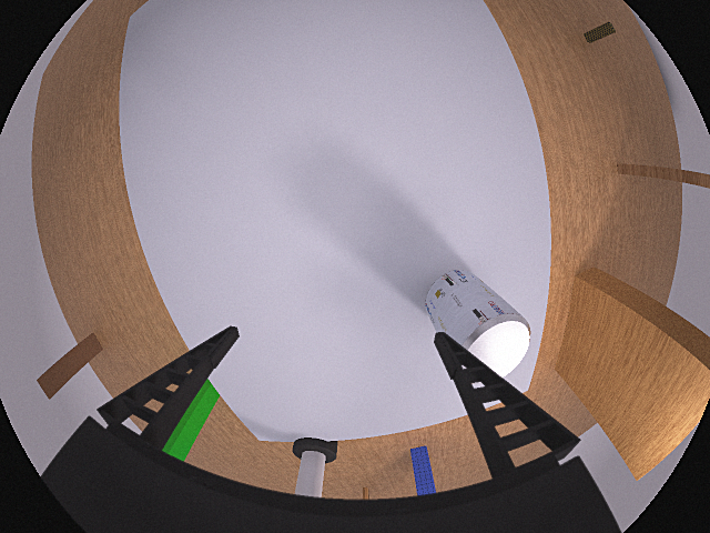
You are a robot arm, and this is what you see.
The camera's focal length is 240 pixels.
In camera coordinates, the can @ (478, 320) has a depth of 158 mm.
In this photo, of point (418, 420) and point (115, 261), the one closer to the camera is point (418, 420).
Point (318, 121) appears at a camera distance of 204 mm.
Between point (318, 121) and the can @ (478, 320), the distance is 231 mm.
Point (558, 151) and point (443, 455) are 2720 mm apart.
The depth of point (443, 455) exceeds that of point (558, 151) by 859 mm.
From the lens, point (485, 204) is about 226 mm away.
From point (418, 420) to point (485, 204) it is 354 mm.
